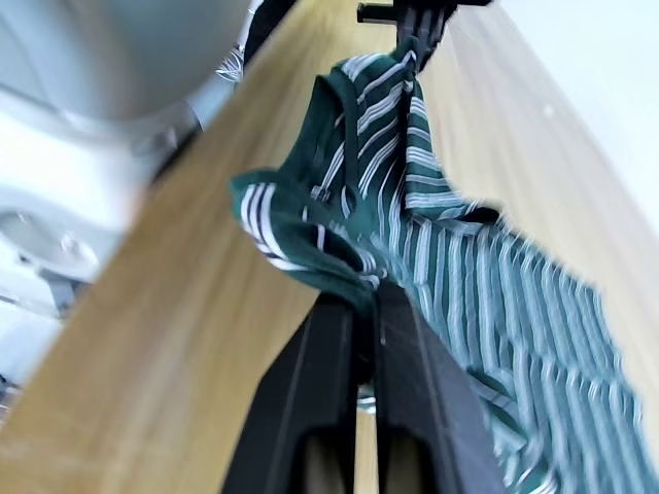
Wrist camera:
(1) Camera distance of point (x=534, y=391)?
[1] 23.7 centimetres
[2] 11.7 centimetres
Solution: 1
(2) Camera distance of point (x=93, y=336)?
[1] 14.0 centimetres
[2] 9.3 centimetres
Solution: 1
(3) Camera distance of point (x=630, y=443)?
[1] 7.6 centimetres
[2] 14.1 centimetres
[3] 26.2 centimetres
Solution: 3
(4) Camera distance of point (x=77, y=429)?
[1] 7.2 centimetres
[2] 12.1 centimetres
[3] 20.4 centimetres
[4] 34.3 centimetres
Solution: 2
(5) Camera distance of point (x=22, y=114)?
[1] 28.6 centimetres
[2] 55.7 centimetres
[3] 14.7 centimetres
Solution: 3
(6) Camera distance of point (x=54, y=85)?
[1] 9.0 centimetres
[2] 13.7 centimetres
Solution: 2
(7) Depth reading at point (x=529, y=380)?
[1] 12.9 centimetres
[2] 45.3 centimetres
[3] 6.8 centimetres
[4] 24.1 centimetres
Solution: 4
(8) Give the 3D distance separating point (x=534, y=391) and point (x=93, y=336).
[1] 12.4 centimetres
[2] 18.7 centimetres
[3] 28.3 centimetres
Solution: 3
